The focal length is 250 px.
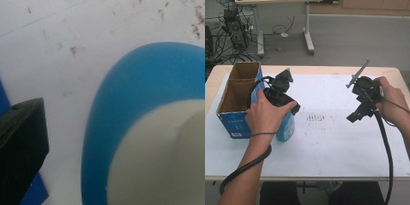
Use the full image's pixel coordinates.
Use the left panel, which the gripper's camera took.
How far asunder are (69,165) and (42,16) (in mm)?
144

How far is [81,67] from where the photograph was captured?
234 millimetres

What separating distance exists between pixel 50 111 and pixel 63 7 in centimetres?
10.0

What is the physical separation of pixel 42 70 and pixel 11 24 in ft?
0.18

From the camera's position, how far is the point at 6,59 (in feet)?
0.80

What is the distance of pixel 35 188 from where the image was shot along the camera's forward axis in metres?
0.22

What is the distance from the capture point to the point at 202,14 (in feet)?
0.73

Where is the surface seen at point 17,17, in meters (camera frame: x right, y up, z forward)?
(-0.081, 0.082, 0.241)

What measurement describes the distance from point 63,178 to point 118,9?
0.549ft

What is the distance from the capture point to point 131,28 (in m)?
0.23

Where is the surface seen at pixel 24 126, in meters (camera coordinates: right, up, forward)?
(-0.026, -0.008, 0.085)

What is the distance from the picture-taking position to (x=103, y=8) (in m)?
0.23

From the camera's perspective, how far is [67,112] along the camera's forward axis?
0.24 m

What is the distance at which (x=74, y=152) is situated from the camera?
23.5 centimetres

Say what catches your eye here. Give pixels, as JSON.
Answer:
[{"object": "white cap", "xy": [201, 166]}]
